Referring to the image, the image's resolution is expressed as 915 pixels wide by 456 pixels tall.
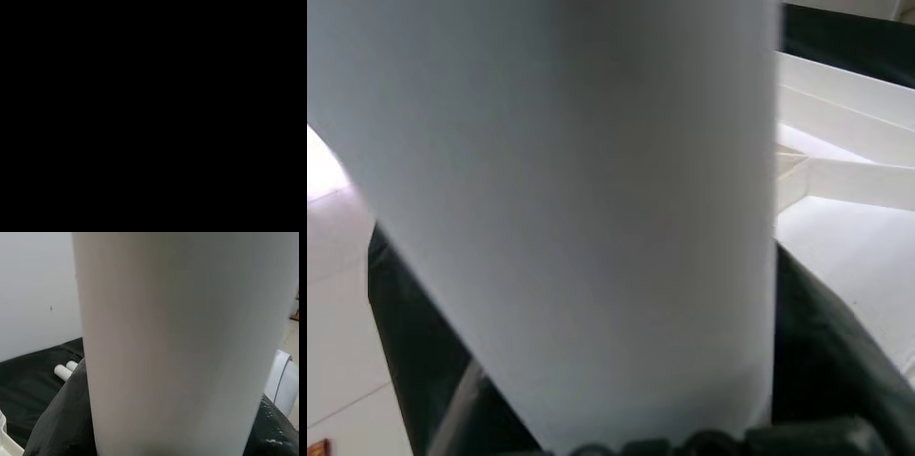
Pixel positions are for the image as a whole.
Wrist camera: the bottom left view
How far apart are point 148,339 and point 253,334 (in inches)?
0.82

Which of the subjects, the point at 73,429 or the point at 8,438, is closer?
the point at 73,429

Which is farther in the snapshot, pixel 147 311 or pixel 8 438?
pixel 8 438

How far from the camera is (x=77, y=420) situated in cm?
5.9

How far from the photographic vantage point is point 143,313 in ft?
0.169

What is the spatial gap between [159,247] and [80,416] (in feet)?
0.133

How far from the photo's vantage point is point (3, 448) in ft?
1.213

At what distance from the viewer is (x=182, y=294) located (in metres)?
0.049

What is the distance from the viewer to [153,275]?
0.048 m

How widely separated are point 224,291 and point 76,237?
1.21 inches

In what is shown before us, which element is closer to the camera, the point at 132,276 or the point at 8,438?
the point at 132,276

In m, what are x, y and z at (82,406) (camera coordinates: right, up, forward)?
(-0.016, -0.015, 0.062)

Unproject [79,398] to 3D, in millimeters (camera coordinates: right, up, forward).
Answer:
(-17, -14, 64)

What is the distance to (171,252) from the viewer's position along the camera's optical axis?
0.150 feet

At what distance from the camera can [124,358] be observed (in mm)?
56

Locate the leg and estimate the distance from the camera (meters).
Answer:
[178,348], 0.054 meters

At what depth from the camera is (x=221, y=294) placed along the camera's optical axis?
0.159 feet
